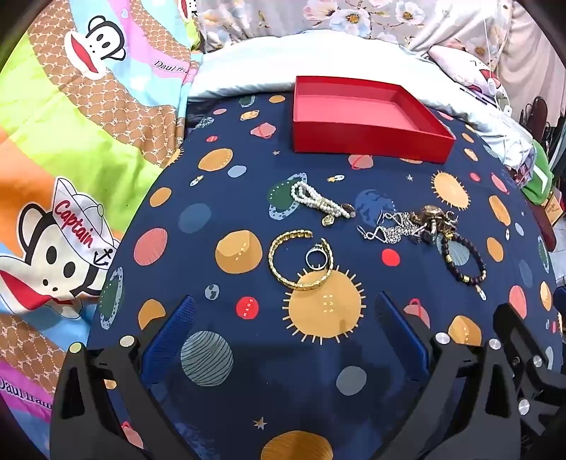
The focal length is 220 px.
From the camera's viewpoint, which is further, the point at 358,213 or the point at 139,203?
the point at 139,203

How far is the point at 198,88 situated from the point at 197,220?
1.313 feet

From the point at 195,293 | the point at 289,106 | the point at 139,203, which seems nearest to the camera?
the point at 195,293

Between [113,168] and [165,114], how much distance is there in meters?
0.17

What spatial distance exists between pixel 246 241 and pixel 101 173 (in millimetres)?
273

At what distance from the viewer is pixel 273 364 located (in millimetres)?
145

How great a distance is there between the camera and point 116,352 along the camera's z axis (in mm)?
53

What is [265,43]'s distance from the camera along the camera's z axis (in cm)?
74.8

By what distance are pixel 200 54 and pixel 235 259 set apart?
2.919 feet

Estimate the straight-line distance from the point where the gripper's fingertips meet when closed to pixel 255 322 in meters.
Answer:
0.06

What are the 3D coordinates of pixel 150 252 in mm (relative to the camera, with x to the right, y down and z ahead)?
(-149, 25, 210)

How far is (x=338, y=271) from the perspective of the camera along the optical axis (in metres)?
0.19

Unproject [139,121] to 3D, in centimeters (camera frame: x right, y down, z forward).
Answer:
(-29.0, -22.0, 32.9)

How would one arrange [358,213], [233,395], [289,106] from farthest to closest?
[289,106] > [358,213] > [233,395]

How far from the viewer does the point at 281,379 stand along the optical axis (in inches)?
5.41

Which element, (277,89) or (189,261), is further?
(277,89)

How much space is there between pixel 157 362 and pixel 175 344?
0.72 inches

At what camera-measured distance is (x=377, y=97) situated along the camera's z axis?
393mm

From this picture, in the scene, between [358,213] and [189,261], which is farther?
[358,213]

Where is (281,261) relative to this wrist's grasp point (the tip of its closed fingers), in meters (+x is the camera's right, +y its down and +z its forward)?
(-0.001, -0.006, 0.067)

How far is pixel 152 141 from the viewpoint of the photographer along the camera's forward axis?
35.1 cm

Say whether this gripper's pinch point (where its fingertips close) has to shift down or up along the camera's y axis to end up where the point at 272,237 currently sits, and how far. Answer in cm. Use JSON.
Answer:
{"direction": "up", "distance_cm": 2.7}

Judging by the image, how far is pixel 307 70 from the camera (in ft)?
1.44

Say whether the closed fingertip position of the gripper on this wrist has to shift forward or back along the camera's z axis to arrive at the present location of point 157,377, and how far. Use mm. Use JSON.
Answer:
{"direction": "back", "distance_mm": 71}

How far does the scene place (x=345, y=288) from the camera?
17.7 cm

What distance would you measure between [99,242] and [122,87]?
0.34m

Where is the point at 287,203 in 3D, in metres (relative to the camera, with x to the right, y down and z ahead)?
(0.005, -0.029, 0.236)
